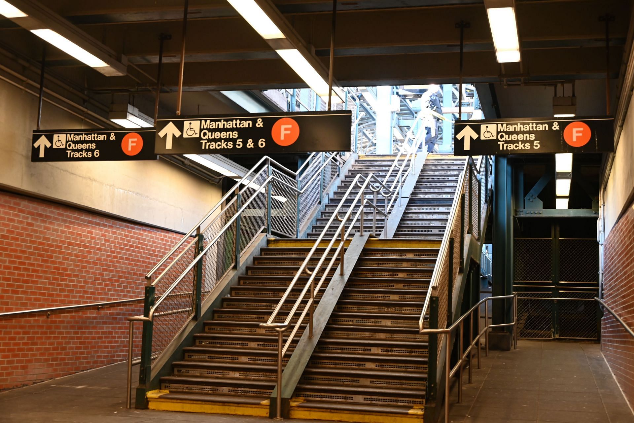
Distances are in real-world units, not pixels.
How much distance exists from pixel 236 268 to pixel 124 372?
229cm

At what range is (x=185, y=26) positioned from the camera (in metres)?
7.28

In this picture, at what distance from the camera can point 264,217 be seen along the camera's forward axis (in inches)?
448

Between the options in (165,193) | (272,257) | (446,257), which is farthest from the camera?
(165,193)

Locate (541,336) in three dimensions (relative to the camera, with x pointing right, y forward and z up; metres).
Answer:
(5.45, 16.14, -3.03)

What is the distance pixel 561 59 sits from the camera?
28.3 feet

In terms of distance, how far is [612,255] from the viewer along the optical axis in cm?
1034

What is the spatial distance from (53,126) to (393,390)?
19.5 ft

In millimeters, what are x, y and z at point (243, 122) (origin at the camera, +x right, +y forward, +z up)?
(-796, 7250, 967)

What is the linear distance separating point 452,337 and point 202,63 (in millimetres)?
5179

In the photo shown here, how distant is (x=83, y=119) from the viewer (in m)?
10.1

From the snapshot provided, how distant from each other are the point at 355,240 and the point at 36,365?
4.93 metres

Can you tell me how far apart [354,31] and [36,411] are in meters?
5.63

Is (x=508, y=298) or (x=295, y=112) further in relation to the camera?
(x=508, y=298)

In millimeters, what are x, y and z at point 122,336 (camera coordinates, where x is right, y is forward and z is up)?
(-3247, 11125, -2091)

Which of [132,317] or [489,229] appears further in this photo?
[489,229]

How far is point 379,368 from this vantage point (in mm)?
7945

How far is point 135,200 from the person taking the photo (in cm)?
1150

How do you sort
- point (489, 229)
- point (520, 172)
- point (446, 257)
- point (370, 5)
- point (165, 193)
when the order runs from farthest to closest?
point (489, 229) → point (520, 172) → point (165, 193) → point (446, 257) → point (370, 5)

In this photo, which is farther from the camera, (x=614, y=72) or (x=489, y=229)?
(x=489, y=229)

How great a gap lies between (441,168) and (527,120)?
9.21m

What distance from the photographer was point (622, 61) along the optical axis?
7.74m

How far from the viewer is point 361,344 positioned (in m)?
8.30
